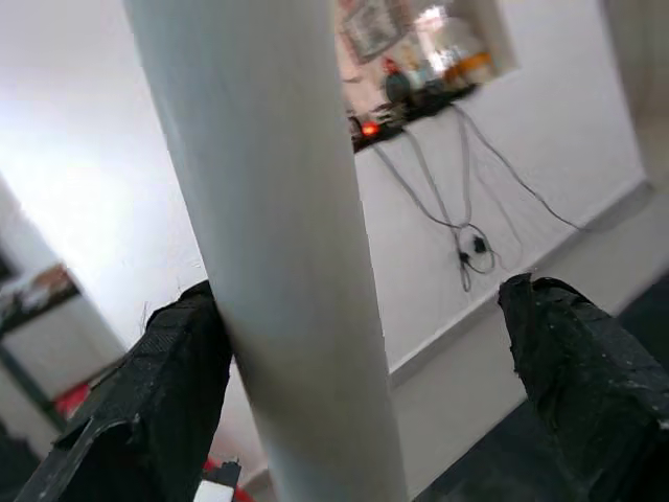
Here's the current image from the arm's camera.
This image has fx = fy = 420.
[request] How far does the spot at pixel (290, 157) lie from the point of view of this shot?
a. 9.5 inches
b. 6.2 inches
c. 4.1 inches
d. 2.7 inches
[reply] d. 2.7 inches
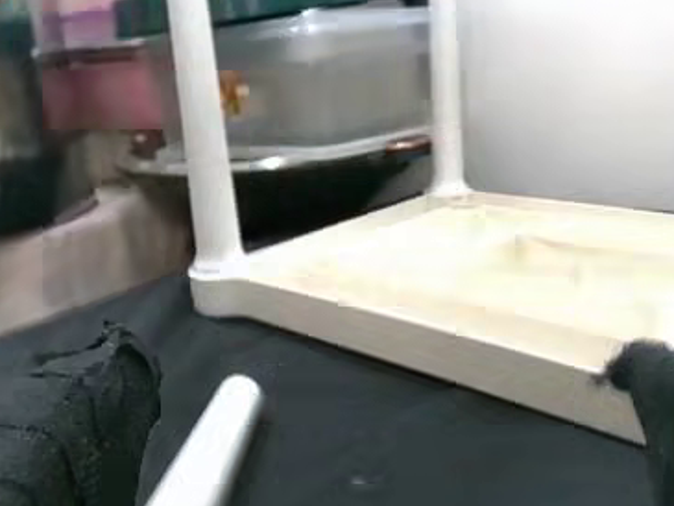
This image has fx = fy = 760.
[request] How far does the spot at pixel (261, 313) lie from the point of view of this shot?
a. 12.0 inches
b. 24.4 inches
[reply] b. 24.4 inches
